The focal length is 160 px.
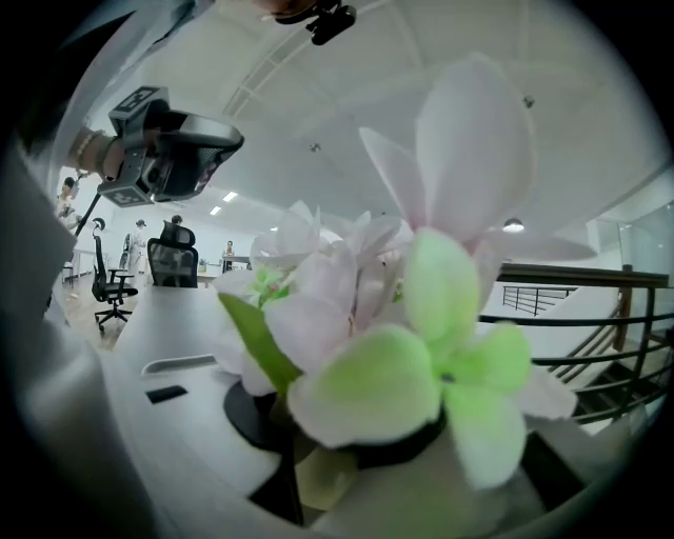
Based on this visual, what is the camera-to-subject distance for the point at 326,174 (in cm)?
347.7

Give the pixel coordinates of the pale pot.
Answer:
(321, 480)

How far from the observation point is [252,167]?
2.699 metres

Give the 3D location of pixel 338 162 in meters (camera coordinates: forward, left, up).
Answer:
(3.279, 0.003, 2.413)

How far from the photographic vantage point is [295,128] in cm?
241.6

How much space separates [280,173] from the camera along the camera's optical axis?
3.049 m

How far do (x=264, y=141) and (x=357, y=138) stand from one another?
1.823 metres

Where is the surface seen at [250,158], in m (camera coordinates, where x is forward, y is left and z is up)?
(2.552, 1.766, 2.164)

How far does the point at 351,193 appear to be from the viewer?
163.05 inches

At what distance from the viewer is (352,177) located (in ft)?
12.175

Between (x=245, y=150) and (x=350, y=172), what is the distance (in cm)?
238.3

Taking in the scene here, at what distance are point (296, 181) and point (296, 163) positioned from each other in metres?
0.415

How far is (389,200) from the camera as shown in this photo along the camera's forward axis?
4.667 meters

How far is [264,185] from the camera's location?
3.078m
